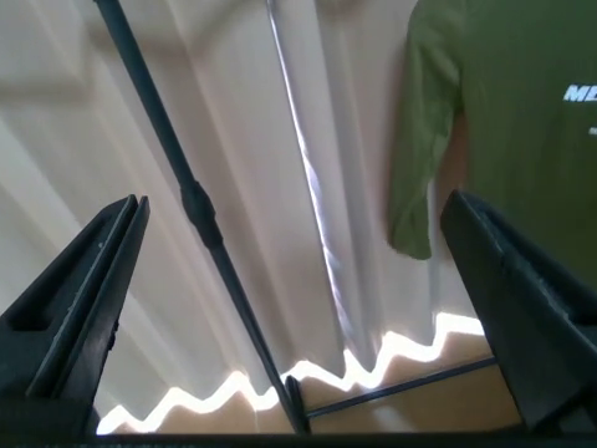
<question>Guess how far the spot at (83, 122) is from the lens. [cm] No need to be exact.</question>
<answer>57 cm.</answer>
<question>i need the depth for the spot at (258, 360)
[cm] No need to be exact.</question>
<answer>105 cm.</answer>
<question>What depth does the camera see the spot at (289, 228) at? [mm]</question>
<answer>795 mm.</answer>
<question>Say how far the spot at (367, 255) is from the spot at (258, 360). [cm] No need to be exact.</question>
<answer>41 cm.</answer>
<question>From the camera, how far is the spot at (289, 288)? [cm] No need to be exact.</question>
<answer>93 cm.</answer>
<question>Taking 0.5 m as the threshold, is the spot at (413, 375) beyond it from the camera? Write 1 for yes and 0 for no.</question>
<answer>1</answer>
